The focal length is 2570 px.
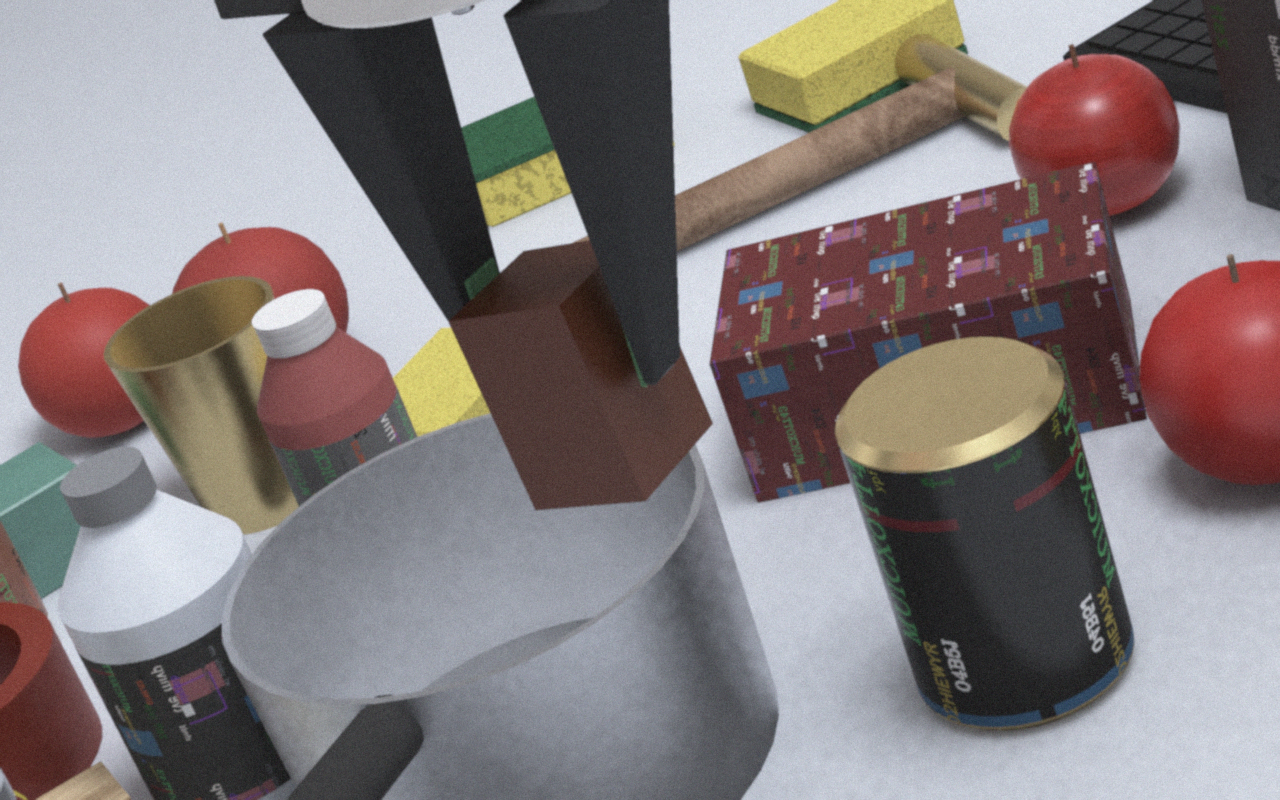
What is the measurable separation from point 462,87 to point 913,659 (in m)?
0.74

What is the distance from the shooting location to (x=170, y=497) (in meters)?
0.90

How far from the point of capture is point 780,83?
129.2 cm

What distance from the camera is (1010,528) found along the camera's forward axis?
0.79 meters

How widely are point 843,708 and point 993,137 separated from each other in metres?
0.43

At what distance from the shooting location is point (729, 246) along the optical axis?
3.973 feet

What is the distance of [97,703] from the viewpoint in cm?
103.2

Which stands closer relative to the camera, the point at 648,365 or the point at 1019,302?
the point at 648,365

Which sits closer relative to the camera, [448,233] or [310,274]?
[448,233]

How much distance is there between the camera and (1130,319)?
3.316 ft

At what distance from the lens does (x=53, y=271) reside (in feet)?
4.79

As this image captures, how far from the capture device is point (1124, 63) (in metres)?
1.09

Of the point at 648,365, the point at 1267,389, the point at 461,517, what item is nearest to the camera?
the point at 648,365

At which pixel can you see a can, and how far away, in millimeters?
[987, 532], 792 millimeters

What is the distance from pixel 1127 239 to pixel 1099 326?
0.510 feet

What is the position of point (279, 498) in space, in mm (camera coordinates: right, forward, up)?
(-155, 1108, -42)

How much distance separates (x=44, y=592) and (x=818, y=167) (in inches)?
16.06

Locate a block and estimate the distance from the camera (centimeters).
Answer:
(574, 384), 56.9 centimeters

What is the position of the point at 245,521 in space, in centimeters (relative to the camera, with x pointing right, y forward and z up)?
(-17.0, 111.1, -5.2)
